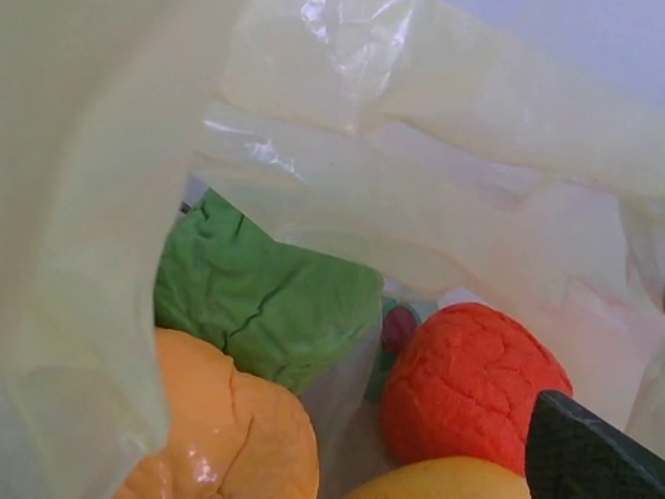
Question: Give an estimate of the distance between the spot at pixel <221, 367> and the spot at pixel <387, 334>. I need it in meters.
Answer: 0.101

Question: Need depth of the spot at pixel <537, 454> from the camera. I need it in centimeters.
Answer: 9.6

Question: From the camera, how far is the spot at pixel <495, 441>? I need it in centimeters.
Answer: 17.3

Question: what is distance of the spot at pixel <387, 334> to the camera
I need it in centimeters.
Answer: 22.0

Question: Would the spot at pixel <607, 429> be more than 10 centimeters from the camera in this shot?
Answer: no

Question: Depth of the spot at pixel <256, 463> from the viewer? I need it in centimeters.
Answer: 12.5

